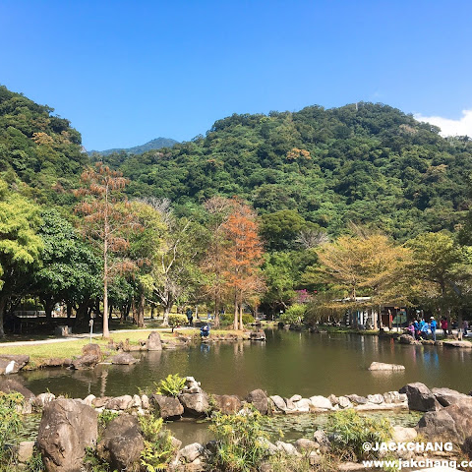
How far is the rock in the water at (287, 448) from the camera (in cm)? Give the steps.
Edge pixels: (275, 442), (300, 454)
Physical span ≈ 43.4 cm
Apparent span = sqrt((300 - 275)^2 + (454 - 442)^2) = 28 px
Focal length ≈ 420 px
Depth = focal length * physical span / apparent span = 420 * 43.4 / 28 = 651.0 cm
